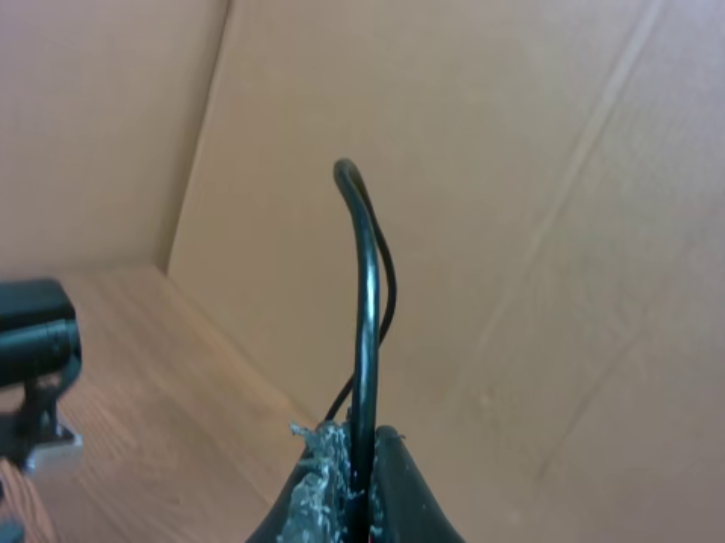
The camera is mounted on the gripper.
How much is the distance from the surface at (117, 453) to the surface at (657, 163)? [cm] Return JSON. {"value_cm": 71.4}
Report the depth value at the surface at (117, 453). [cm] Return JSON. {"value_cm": 63.1}
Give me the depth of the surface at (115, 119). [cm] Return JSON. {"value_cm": 89.5}
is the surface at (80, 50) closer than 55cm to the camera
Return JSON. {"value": false}
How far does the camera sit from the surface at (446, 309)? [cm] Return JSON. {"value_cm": 63.9}
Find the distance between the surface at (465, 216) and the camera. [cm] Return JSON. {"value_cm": 61.3}
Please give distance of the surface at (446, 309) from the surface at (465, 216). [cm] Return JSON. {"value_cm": 12.4}
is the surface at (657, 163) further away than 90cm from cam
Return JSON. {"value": false}
